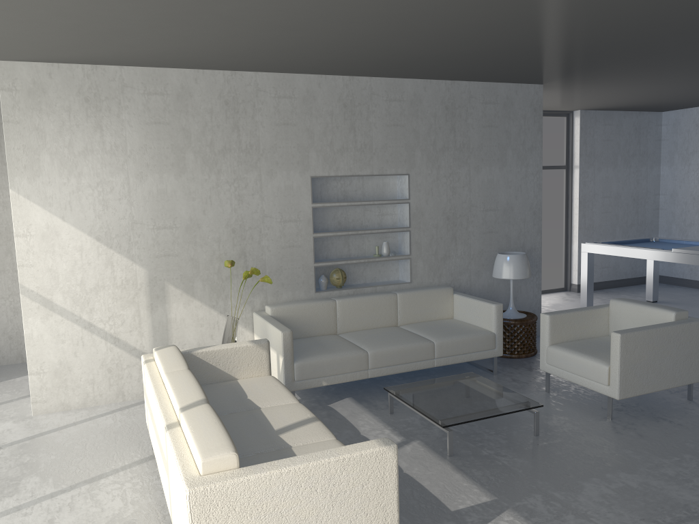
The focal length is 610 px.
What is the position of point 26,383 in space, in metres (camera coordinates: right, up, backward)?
(-2.76, -1.04, -5.17)

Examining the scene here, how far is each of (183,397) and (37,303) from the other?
2.19 m

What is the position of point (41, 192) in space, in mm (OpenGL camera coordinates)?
(-2174, 489, -4270)

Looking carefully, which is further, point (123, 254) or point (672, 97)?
point (672, 97)

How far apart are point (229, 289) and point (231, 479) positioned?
288 cm

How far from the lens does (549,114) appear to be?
818cm

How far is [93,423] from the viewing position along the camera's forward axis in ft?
13.8

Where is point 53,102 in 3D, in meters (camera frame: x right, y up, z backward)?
(-2.07, 1.12, -4.24)

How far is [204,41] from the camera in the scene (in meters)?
3.74

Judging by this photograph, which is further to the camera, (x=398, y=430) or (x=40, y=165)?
(x=40, y=165)

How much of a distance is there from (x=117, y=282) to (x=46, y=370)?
0.80 metres

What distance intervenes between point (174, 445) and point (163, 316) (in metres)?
2.44

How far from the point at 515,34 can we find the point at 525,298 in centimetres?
295

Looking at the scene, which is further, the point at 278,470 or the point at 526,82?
the point at 526,82

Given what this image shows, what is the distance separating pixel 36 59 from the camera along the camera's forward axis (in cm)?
408

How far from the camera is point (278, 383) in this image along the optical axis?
3.76 metres

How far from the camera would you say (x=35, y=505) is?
10.2 feet

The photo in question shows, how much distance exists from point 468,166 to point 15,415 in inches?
168

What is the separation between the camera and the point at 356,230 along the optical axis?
17.2ft

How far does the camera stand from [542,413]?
4123 millimetres

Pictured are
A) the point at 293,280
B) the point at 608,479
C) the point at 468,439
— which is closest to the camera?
the point at 608,479

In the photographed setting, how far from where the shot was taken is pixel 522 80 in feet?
18.3

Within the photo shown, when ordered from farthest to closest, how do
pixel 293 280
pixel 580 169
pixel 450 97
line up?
1. pixel 580 169
2. pixel 450 97
3. pixel 293 280
